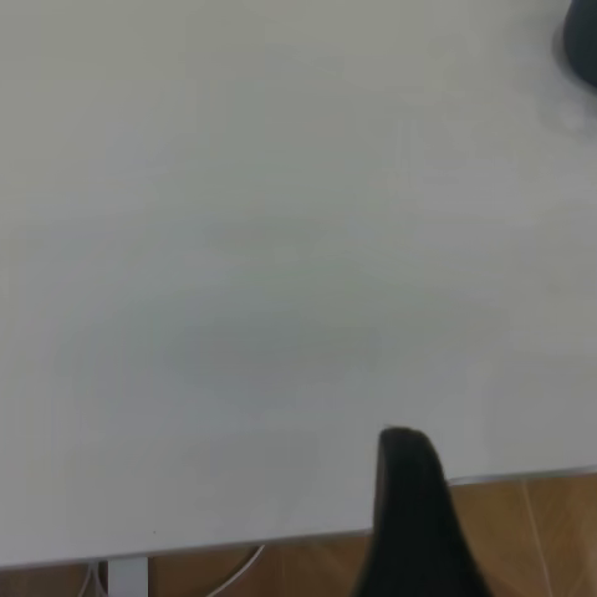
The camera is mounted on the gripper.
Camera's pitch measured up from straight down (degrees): 25°
